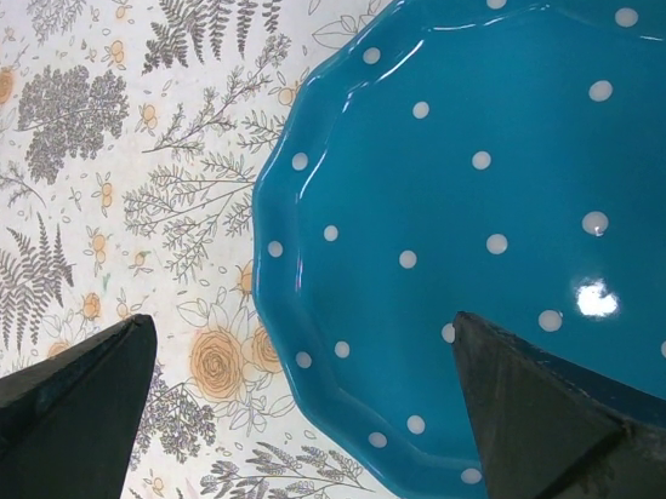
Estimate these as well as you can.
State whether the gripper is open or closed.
The gripper is open, with a wide gap between its two dark fingers.

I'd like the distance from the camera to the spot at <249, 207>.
28.8 centimetres

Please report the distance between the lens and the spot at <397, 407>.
21.4 centimetres

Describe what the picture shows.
Two dark gripper fingers reach in over a glossy teal-blue plate with white dots and a wavy rim, which sits on a white surface printed with grey plants and orange flowers.

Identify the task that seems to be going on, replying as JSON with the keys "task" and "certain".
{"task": "possibly approaching the dish to grasp its rim, or moving over it with nothing visibly held", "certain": false}

